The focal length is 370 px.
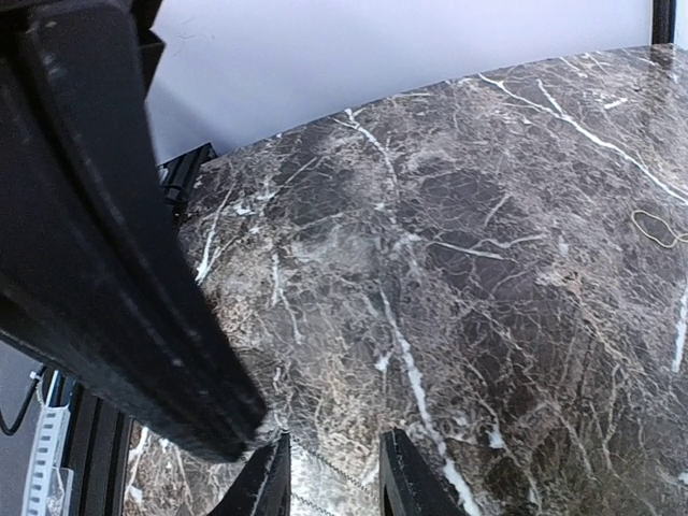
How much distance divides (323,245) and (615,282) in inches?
7.61

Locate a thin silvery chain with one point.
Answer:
[344, 475]

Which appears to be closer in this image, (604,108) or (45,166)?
(45,166)

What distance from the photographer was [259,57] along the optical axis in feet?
1.260

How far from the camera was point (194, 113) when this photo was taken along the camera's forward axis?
1.409 feet

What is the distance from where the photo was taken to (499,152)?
268 mm

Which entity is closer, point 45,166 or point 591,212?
point 45,166

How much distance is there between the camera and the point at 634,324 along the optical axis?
0.483 ft

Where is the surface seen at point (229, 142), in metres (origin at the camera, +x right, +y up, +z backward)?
(-0.140, 0.156, -0.463)

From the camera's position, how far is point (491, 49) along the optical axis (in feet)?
1.239

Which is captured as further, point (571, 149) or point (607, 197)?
point (571, 149)

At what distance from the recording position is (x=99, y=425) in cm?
21.3

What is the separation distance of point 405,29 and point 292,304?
1.130 feet

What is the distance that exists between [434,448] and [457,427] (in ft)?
0.047

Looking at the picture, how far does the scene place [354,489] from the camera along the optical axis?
0.486 feet

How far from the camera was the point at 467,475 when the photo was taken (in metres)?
0.136

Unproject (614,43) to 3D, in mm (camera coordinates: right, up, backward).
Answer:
(407, 313, -363)

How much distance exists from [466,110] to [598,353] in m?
0.260
